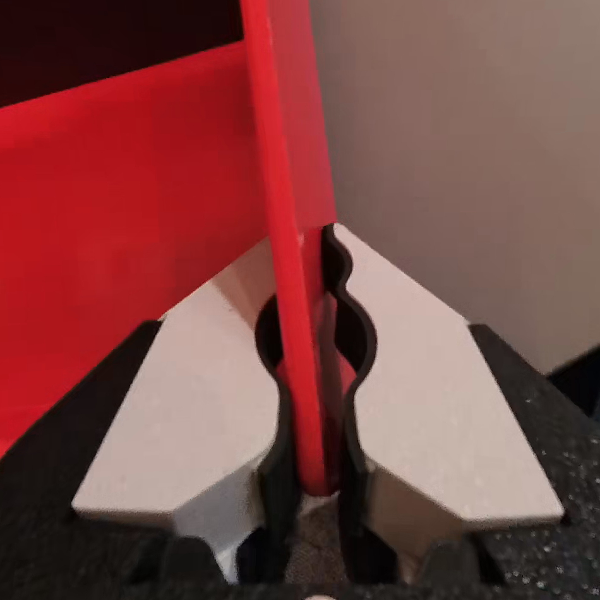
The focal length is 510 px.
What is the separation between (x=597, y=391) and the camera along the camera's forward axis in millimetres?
190

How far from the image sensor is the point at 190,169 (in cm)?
20.6

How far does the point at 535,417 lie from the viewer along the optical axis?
0.252 feet

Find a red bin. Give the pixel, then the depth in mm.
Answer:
[3, 261], 231 mm

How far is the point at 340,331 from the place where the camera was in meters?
0.114

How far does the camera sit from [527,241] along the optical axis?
7.05 inches

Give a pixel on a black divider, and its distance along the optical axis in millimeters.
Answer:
(3, 12), 161 millimeters

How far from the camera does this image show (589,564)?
59 millimetres

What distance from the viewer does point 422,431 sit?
0.075 metres

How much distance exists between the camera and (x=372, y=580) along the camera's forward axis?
0.181 m
